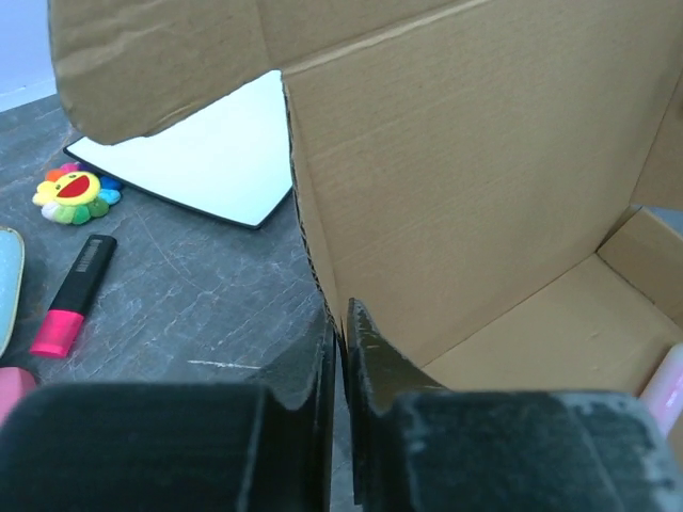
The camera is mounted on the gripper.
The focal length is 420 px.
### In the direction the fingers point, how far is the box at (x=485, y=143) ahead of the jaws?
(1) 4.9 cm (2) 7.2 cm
(2)

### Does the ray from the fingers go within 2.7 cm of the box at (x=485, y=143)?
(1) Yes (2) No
(2)

